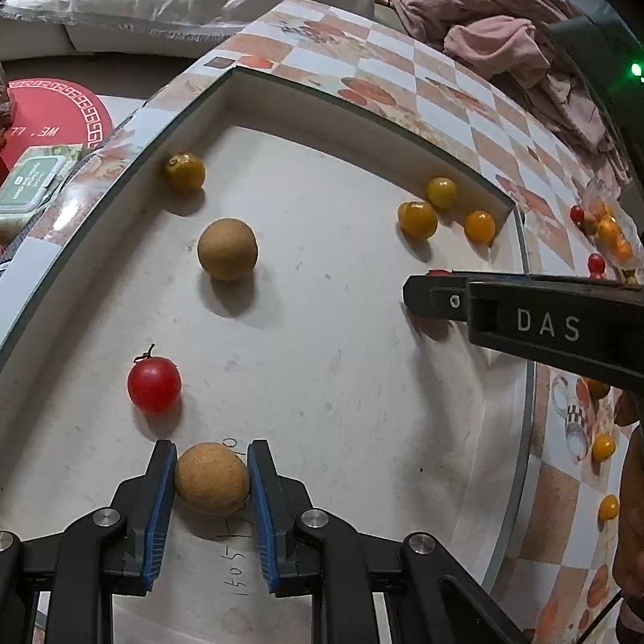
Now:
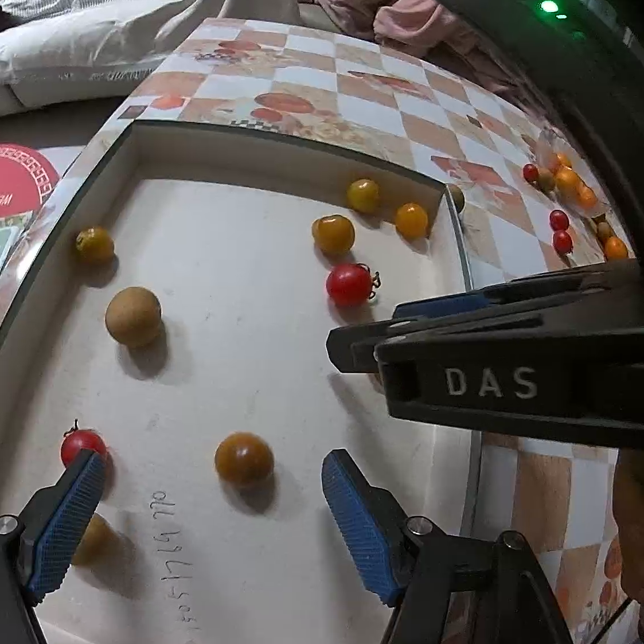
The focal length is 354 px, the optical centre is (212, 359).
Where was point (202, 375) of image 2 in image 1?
[287, 322]
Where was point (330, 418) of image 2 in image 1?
[402, 388]
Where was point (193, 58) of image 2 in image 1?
[279, 28]
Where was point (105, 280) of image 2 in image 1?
[190, 210]
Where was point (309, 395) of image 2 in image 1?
[386, 363]
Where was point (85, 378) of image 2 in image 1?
[160, 304]
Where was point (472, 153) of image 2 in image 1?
[529, 182]
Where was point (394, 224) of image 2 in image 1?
[463, 226]
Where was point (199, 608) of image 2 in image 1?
[252, 571]
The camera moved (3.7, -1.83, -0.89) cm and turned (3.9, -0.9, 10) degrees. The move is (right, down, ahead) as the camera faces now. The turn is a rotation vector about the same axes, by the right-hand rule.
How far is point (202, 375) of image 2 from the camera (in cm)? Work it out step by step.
In image 1: (287, 322)
Lens distortion: small
Corrected for the turn = (287, 322) rotated by (-3.9, 0.9, -10) degrees = (287, 333)
Disparity in x = 287 − 202 = 85 px
Pixels from centre = 287 − 212 = 75 px
Depth = (focal length × move right − pixels from centre × move ahead) / disparity = (354 × 3.7 − 75 × (-0.89)) / 85 = (1309.8 − (-66.75)) / 85 = 1376.55 / 85 = 16.2 cm
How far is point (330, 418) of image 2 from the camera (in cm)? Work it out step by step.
In image 1: (402, 388)
Lens distortion: too large to triangulate
Depth by eye ≈ 15.0 cm
